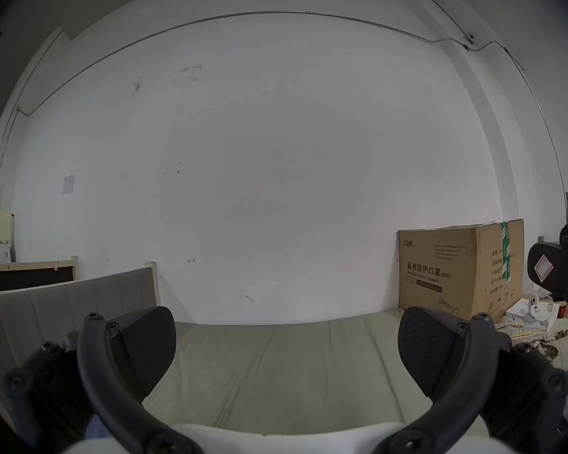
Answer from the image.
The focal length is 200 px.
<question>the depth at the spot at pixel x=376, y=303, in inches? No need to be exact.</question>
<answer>Approx. 44 in.</answer>
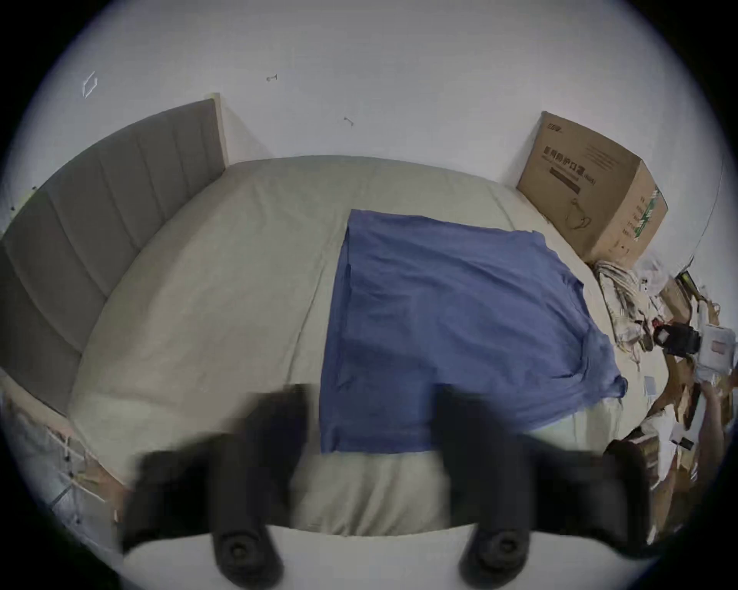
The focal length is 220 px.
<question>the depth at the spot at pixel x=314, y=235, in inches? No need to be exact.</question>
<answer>Approx. 17 in.</answer>
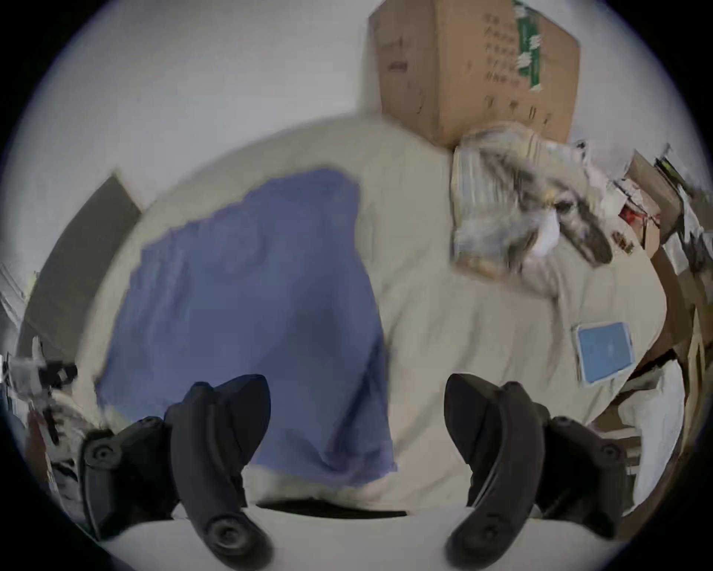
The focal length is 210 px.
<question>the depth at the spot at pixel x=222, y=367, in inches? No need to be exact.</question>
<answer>Approx. 8 in.</answer>
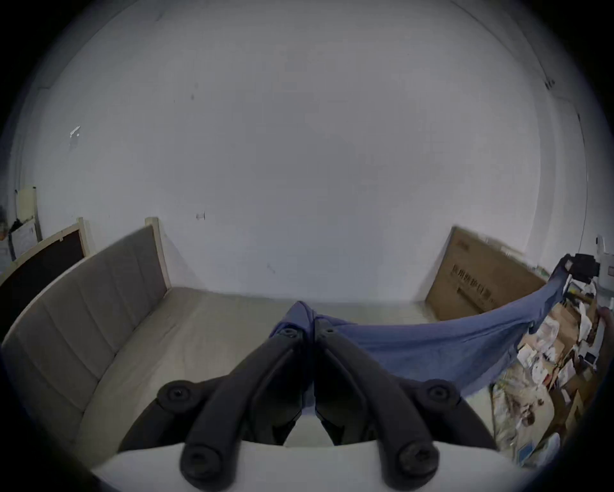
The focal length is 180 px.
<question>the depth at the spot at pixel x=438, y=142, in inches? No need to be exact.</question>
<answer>Approx. 25 in.</answer>
